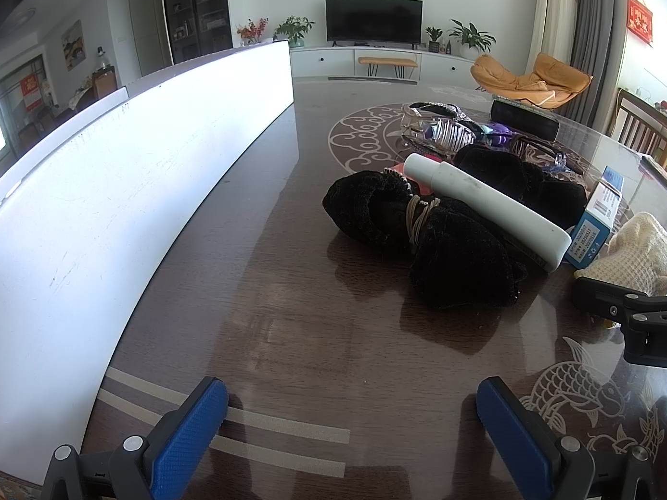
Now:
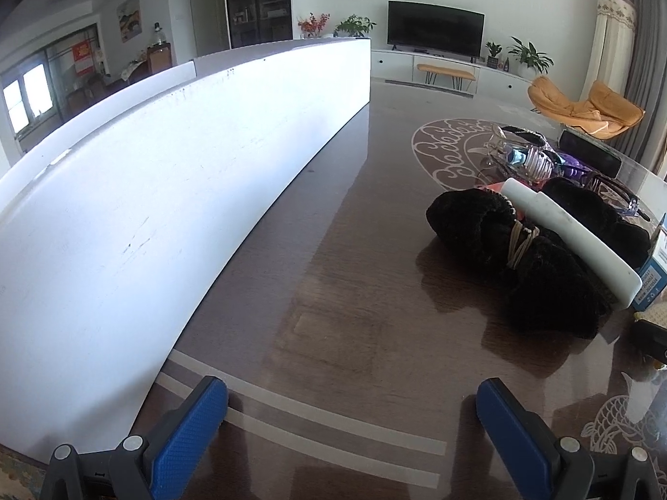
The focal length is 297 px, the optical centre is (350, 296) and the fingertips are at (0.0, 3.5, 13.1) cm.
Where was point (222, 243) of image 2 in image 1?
[142, 263]
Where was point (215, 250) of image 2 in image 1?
[136, 270]
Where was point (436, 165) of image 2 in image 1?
[350, 155]
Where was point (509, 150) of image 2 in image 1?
[426, 128]
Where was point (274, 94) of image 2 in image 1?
[180, 114]
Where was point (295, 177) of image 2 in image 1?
[212, 190]
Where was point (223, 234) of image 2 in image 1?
[142, 255]
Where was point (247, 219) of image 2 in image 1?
[165, 237]
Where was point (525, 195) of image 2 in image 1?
[429, 169]
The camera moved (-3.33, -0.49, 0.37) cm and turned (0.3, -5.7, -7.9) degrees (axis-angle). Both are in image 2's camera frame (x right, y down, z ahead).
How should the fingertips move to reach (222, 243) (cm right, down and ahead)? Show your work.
In image 1: (142, 263)
Lens distortion: too large to triangulate
Depth by eye ~ 14.8 cm
Right of the camera ~ -6.9 cm
Down from the camera ~ -2.8 cm
From the fingertips = (right, down, depth) - fingertips = (-6.9, -2.8, 14.8) - (0.0, 3.5, 13.1) = (-6.9, -6.3, 1.7) cm
Is that point where the fingertips would close? no
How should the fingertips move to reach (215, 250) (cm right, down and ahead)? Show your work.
In image 1: (136, 270)
Lens distortion: too large to triangulate
Depth by eye ~ 14.3 cm
Right of the camera ~ -7.1 cm
Down from the camera ~ -2.4 cm
From the fingertips = (right, down, depth) - fingertips = (-7.1, -2.4, 14.3) - (0.0, 3.5, 13.1) = (-7.1, -5.9, 1.2) cm
Is that point where the fingertips would close? no
